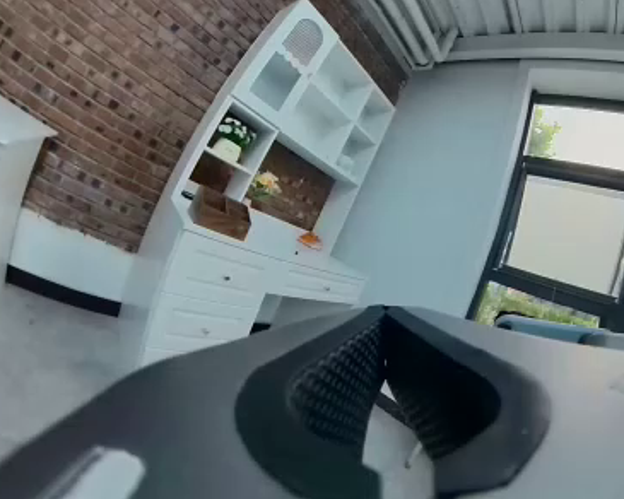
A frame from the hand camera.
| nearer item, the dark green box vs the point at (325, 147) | No dark green box visible. |
| box pixel | (224, 216) |
| the point at (200, 137) vs the point at (481, 197) nearer | The point at (200, 137). |
